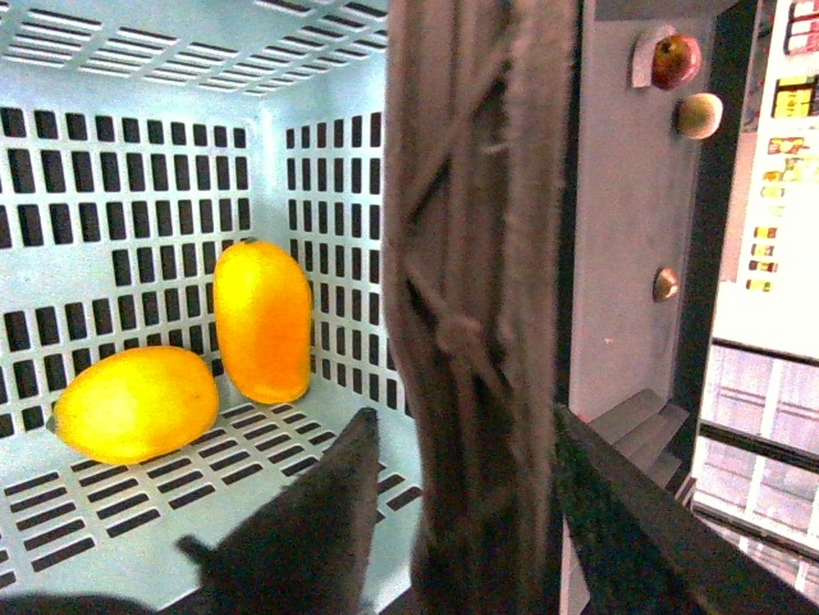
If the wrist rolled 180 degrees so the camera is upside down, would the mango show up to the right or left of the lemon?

Left.

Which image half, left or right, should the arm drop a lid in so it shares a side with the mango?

Left.

